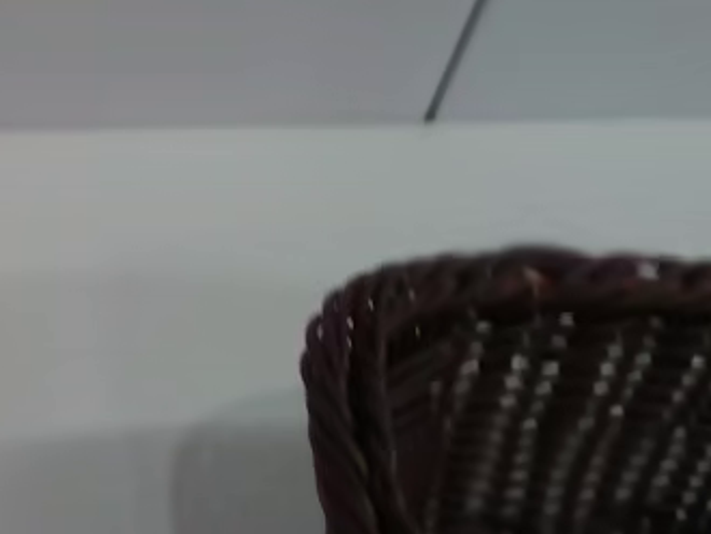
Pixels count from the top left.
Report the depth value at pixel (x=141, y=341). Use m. 0.468 metres
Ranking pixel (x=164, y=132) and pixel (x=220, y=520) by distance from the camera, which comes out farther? pixel (x=164, y=132)
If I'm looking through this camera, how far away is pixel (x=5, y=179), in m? 0.501 metres
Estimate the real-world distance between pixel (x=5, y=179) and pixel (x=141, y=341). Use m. 0.090 metres
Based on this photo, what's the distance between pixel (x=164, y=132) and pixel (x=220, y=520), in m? 0.183 metres
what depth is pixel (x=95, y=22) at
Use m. 0.485 metres
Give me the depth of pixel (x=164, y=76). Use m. 0.518 metres
